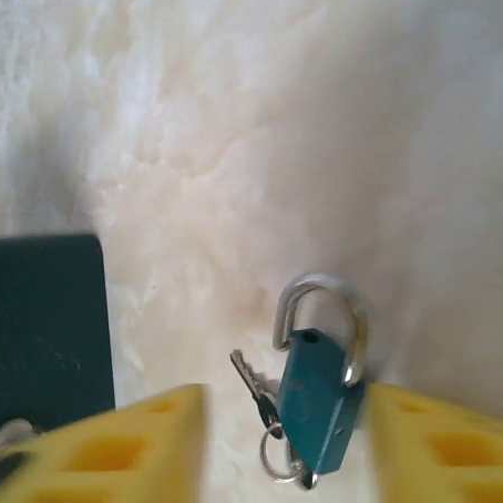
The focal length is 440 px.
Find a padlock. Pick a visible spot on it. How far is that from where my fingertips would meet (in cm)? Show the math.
Where the fingertips would meet: pixel (289, 406), depth ≈ 9.3 cm
Padlock: pixel (321, 392), depth ≈ 10.4 cm
Forward = object depth - fingertip depth = 10.4 - 9.3 = 1.1 cm
Right of the fingertips ≈ 0.8 cm
Down from the fingertips ≈ 0.1 cm
Distance = √(forward² + right² + down²) = √(1.1² + 0.8² + 0.1²) = 1.4 cm
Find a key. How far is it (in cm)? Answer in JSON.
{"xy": [267, 408], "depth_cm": 13.0}
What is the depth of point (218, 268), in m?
0.144
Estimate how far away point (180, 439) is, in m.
0.072
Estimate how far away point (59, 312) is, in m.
0.185
